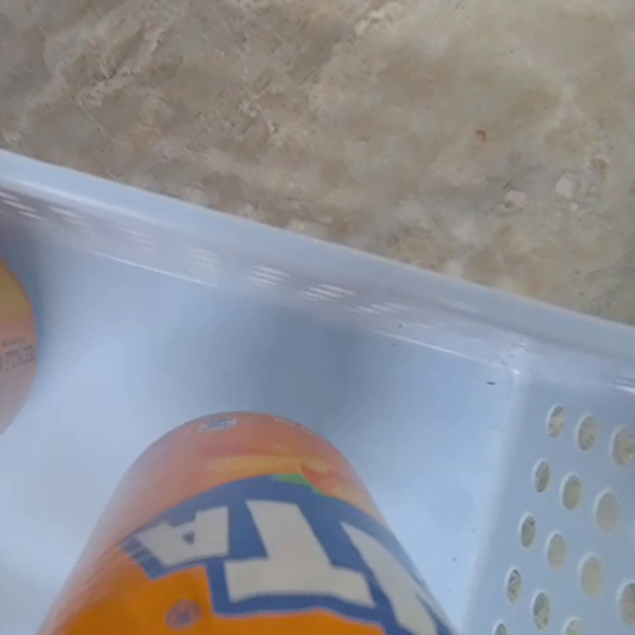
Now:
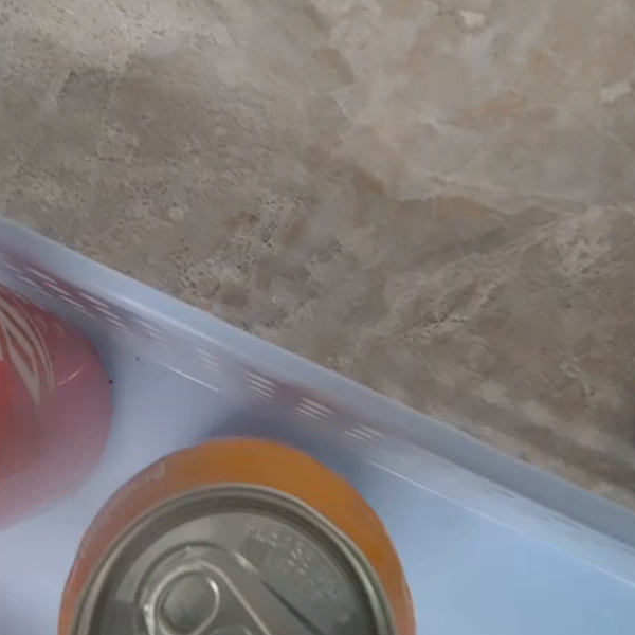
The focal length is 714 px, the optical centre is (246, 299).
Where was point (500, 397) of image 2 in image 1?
[180, 149]
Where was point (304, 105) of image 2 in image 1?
out of view
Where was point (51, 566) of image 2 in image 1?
out of view
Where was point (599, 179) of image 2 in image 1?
out of view
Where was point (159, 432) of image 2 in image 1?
out of view
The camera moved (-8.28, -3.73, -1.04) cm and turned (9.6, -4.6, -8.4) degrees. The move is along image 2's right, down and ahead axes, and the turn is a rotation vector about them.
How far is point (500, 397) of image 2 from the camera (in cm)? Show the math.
Same point in image 1: (180, 149)
Lens distortion: small, but non-square pixels can throw off triangulation
Depth ≈ 23.6 cm
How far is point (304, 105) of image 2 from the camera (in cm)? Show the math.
Same point in image 1: out of view, so can't triangulate
Depth ≈ 25.4 cm
